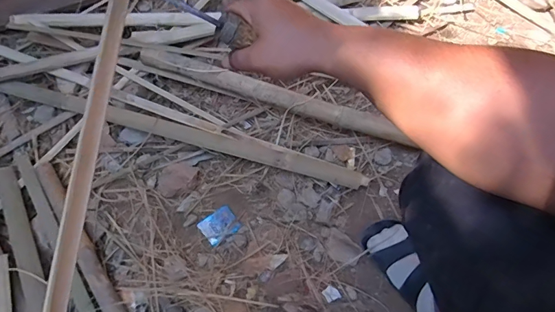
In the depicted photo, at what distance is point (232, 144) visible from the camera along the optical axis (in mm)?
815

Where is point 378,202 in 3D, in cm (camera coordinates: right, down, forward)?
(20.0, 9.2, 80.1)

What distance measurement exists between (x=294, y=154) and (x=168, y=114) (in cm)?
27.9

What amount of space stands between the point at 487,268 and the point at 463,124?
0.468 ft

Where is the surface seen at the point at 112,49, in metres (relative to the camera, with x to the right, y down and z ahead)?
(-0.149, -0.096, 0.363)

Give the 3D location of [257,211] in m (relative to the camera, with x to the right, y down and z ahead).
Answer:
(-0.040, 0.112, 0.814)

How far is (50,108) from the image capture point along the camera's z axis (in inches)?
33.91

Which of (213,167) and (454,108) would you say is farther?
(213,167)

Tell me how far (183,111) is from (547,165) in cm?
70.7

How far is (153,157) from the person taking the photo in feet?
2.761

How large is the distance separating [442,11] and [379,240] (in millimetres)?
567

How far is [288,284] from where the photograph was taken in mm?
744

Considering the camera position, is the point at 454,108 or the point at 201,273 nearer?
the point at 454,108

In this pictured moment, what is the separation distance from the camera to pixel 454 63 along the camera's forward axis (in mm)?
321

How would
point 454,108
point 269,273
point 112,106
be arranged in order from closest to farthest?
point 454,108, point 269,273, point 112,106

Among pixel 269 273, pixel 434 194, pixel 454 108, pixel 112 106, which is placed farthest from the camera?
pixel 112 106

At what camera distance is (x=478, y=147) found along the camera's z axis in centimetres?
31.2

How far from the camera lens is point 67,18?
0.879 m

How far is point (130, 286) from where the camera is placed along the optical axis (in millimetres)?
734

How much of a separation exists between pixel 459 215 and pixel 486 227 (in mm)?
24

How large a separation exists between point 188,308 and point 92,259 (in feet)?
0.645

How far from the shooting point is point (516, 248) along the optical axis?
1.131ft

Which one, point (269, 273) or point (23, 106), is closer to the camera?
point (269, 273)
